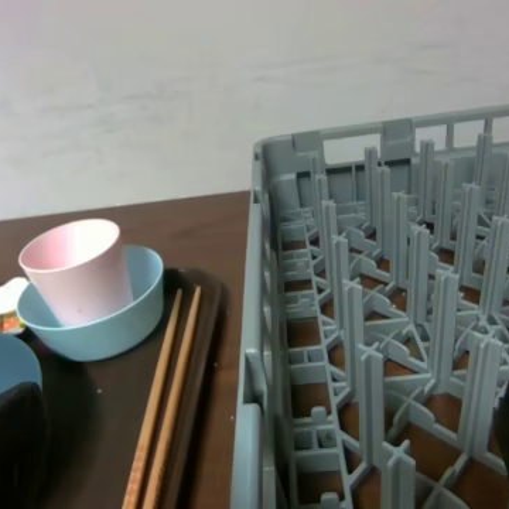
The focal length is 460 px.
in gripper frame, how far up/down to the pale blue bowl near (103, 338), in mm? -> 131mm down
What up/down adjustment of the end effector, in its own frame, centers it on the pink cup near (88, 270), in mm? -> 77mm down
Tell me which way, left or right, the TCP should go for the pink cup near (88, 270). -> left
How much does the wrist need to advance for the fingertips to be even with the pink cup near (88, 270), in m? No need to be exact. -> 0.22m
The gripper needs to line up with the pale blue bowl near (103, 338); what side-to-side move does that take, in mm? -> 123mm to the left
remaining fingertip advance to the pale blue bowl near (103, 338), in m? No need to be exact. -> 0.21m
